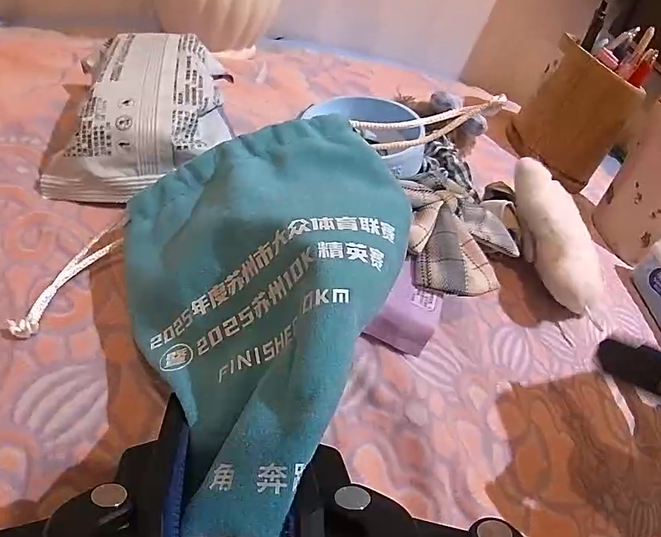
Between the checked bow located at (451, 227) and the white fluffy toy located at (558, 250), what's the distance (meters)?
0.071 m
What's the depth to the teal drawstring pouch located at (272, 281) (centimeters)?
10.6 cm
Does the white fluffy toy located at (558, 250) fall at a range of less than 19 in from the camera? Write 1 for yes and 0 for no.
1
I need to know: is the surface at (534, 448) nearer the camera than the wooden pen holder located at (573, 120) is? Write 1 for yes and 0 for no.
1
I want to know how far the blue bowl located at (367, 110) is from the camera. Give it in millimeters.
263 mm
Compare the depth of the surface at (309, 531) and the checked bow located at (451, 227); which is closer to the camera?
the surface at (309, 531)
